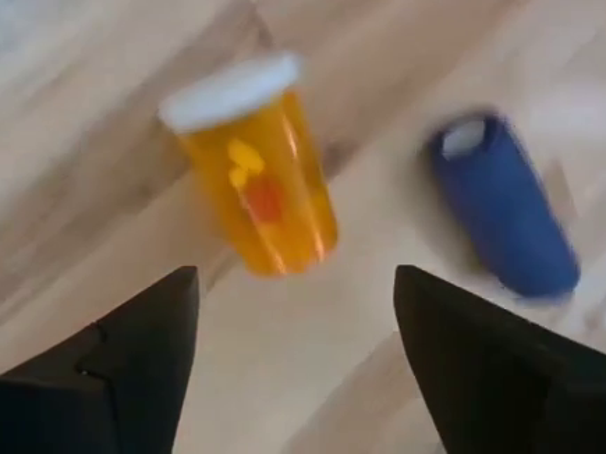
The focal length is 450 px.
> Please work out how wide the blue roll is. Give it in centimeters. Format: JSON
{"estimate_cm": 3.7}
